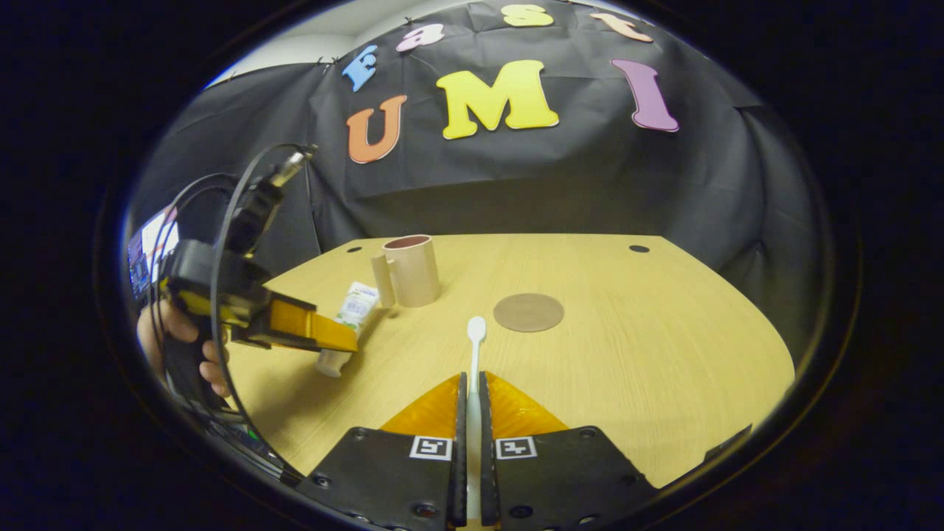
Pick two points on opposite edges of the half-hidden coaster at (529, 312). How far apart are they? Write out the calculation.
Actual size ~ 9.6 cm
Opposite edges: (493, 312), (563, 312)
Size in pixels = 563 - 493 = 70 px
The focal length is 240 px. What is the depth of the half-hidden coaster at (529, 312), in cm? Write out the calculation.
Distance = focal length * actual size / size in pixels = 240 * 9.6 / 70 = 32.9 cm
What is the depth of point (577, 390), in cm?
17.3
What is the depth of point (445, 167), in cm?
67.5
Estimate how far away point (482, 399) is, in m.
0.106
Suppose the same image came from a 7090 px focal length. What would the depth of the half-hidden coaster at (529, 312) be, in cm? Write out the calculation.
Distance = focal length * actual size / size in pixels = 7090 * 9.6 / 70 = 972.3 cm
